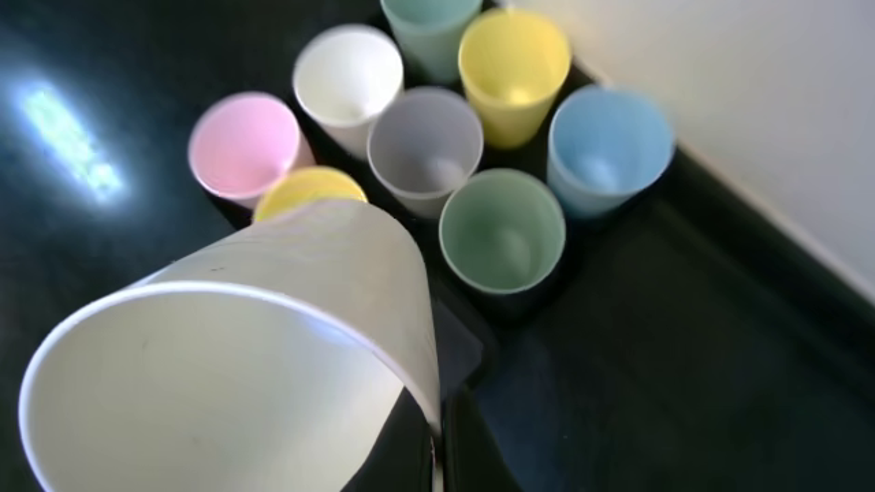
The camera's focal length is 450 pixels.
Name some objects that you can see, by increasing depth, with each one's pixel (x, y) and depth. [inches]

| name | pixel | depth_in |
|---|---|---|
| yellow cup | [302, 186] | 11.8 |
| blue cup | [607, 146] | 11.9 |
| blue cup | [428, 33] | 12.2 |
| pink cup | [244, 144] | 12.9 |
| gray cup | [428, 142] | 13.0 |
| yellow cup | [513, 63] | 13.0 |
| green cup | [503, 231] | 13.5 |

